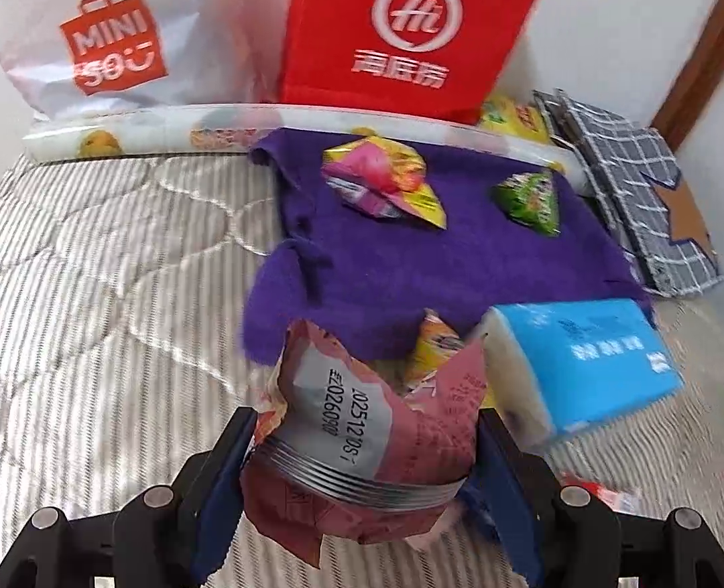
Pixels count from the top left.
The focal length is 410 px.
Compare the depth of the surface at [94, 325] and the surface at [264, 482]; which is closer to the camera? Of the surface at [94, 325] and the surface at [264, 482], the lower depth value goes to the surface at [264, 482].
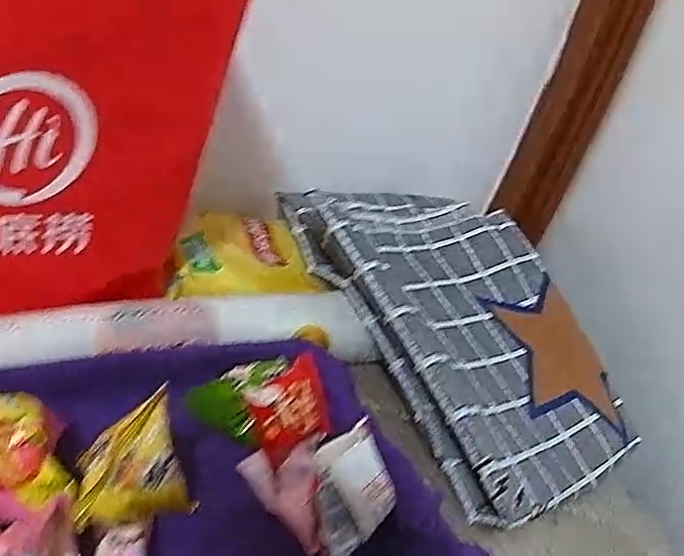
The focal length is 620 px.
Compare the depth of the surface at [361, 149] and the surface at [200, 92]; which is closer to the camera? Of the surface at [361, 149] and the surface at [200, 92], the lower depth value goes to the surface at [200, 92].
